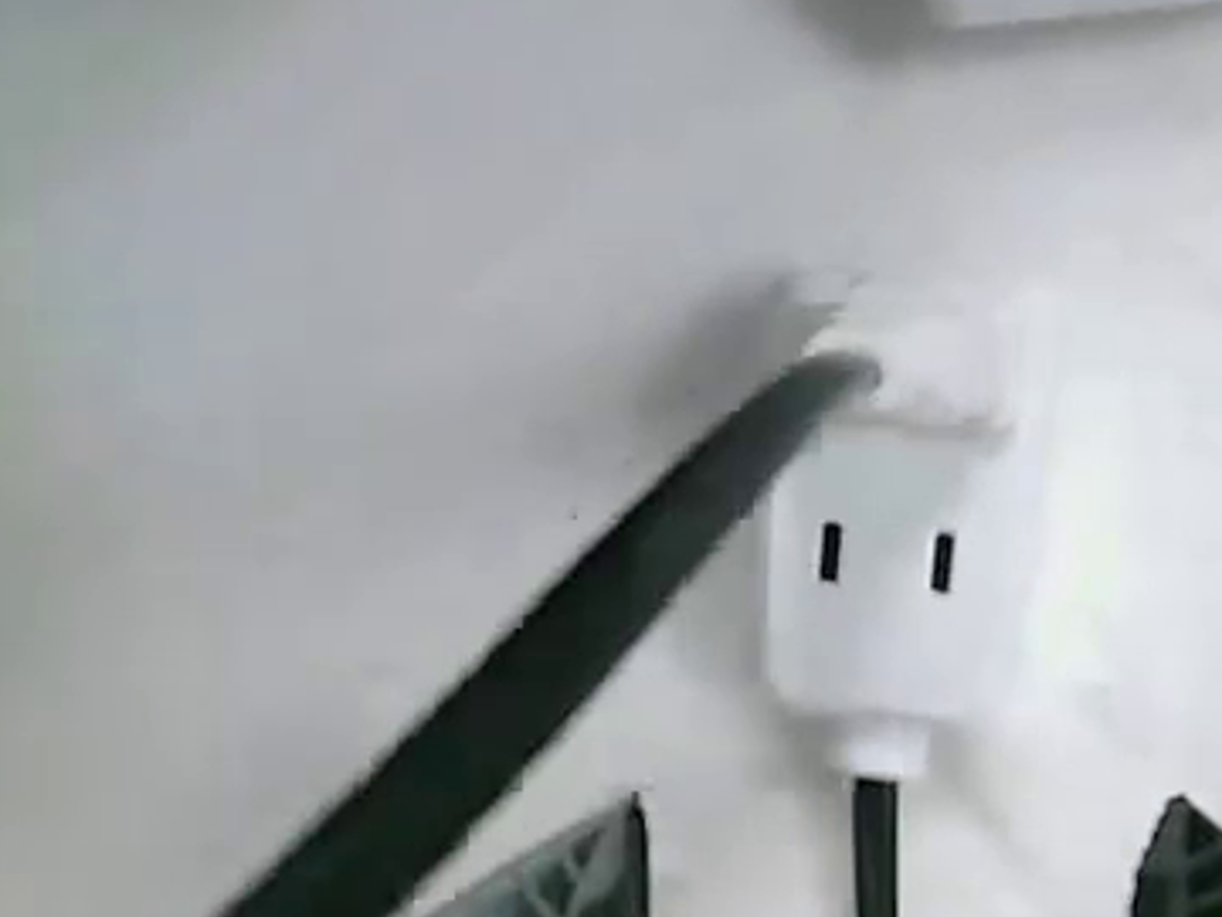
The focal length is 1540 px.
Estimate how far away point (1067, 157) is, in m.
0.161
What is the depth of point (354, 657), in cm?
18.0
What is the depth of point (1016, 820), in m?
0.171
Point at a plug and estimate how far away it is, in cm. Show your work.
Location: (901, 538)
Endpoints: (869, 777), (936, 289)
Size in pixels = √((936 - 869)² + (777 - 289)²) = 493 px
Real size ≈ 5.4 cm
Depth = focal length × real size / size in pixels = 1540 × 5.4 / 493 = 16.9 cm
